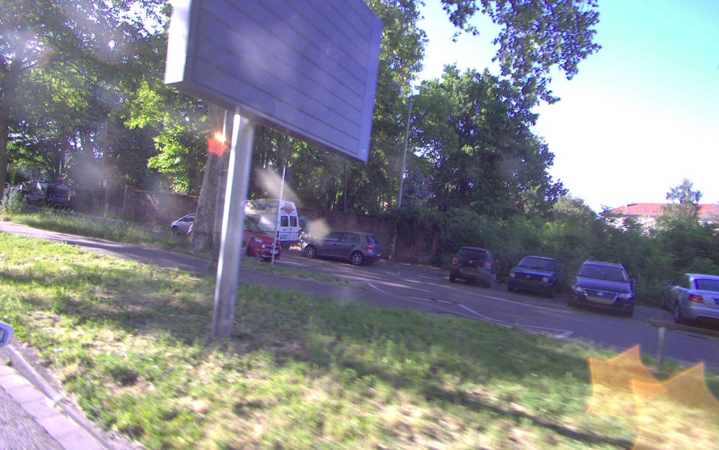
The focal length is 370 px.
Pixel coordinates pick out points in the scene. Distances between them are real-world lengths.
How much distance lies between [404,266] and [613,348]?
12.6m

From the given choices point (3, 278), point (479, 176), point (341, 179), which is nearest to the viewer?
point (3, 278)

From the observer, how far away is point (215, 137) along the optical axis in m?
11.1

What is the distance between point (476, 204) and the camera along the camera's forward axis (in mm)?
38597

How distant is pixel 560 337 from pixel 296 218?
51.6ft

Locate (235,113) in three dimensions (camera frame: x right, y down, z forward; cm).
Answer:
(-133, -124, 390)

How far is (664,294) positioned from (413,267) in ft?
32.9

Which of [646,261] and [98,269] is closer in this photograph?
[98,269]

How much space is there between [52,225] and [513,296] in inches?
652

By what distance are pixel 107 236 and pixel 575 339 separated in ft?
43.3

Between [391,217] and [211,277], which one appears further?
[391,217]

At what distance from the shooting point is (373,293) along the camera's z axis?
29.8 feet

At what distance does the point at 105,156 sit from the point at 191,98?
52149mm

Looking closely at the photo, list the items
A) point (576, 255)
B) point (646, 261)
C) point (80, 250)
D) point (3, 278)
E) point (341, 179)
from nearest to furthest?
point (3, 278) < point (80, 250) < point (576, 255) < point (646, 261) < point (341, 179)

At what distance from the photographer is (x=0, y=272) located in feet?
19.6

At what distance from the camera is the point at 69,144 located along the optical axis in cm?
4582

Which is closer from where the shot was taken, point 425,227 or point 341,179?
point 425,227

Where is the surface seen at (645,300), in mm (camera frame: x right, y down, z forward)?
(10913, 2413, 14213)

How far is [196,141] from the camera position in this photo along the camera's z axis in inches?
914

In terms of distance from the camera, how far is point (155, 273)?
7.39 meters

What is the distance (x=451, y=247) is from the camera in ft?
68.6

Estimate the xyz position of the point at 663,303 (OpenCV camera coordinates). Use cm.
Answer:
(1086, 236, 1328)

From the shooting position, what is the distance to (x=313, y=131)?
4.59 m
